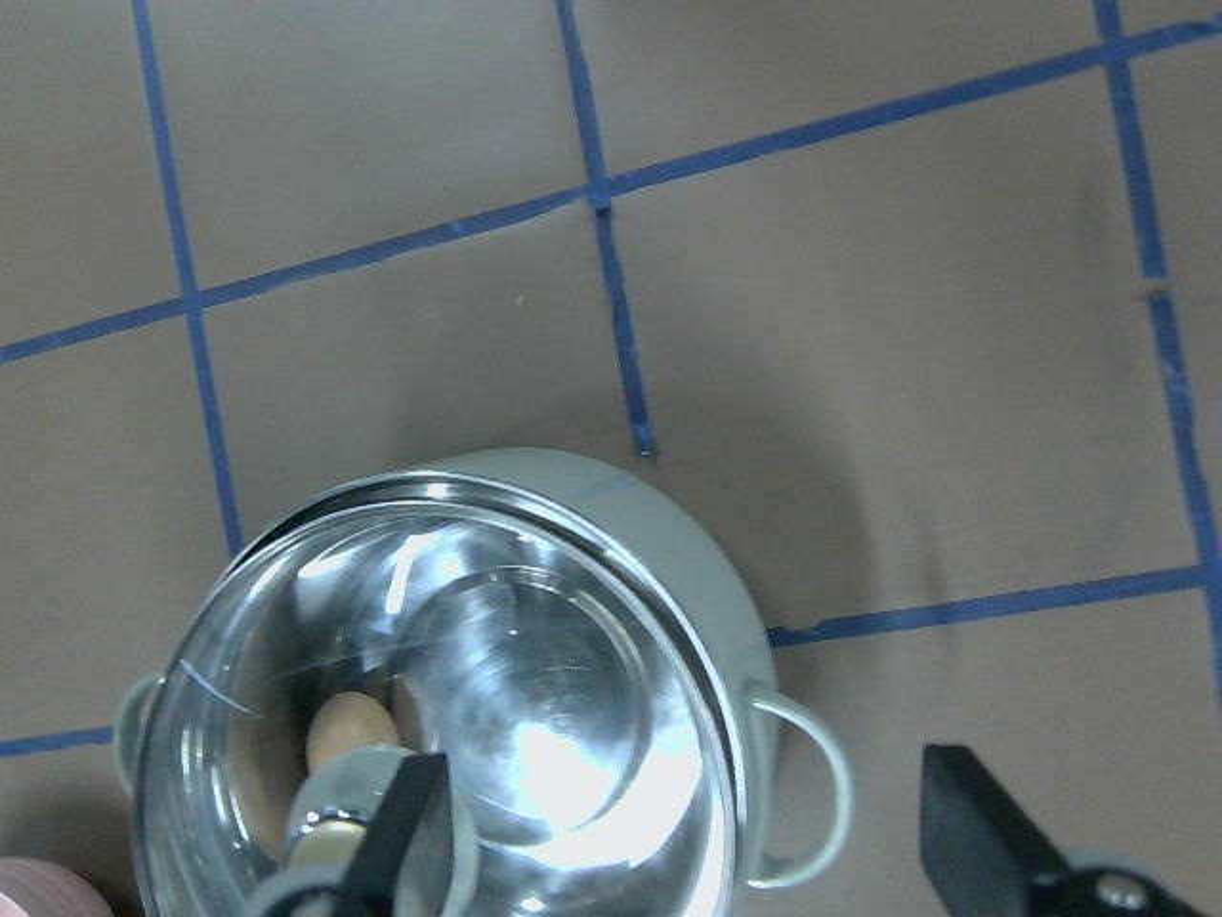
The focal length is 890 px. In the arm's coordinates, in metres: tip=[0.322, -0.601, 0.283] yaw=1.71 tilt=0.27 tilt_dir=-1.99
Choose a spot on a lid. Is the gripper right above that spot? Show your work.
Lid: pixel (516, 658)
Where the gripper would land: (776, 592)
Error right in the image: about -0.123 m
Error up in the image: about -0.029 m
Image right, in the arm's axes = (cos(yaw), sin(yaw)) = (cos(1.71), sin(1.71)) = (-0.139, 0.990)
Image up, in the arm's axes = (-sin(yaw), cos(yaw)) = (-0.990, -0.139)
Move = error right * image right + error up * image up = -0.123 * (-0.139, 0.990) + (-0.029) * (-0.990, -0.139) = (0.046, -0.118) m
Target = tip + move = (0.322, -0.601) + (0.046, -0.118) = (0.368, -0.719) m
Distance to move = sqrt(0.046^2 + (-0.118)^2) = 0.127 m
Lined up (within 0.02 m)? 0.127 >= 0.02, so no
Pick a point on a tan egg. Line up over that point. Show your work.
Tan egg: pixel (350, 721)
Where the gripper would land: (776, 592)
Error right in the image: about -0.192 m
Error up in the image: about -0.053 m
Image right, in the arm's axes = (cos(yaw), sin(yaw)) = (cos(1.71), sin(1.71)) = (-0.139, 0.990)
Image up, in the arm's axes = (-sin(yaw), cos(yaw)) = (-0.990, -0.139)
Move = error right * image right + error up * image up = -0.192 * (-0.139, 0.990) + (-0.053) * (-0.990, -0.139) = (0.079, -0.183) m
Target = tip + move = (0.322, -0.601) + (0.079, -0.183) = (0.401, -0.784) m
Distance to move = sqrt(0.079^2 + (-0.183)^2) = 0.199 m
Lined up to begin with (within 0.02 m)? 0.199 >= 0.02, so no
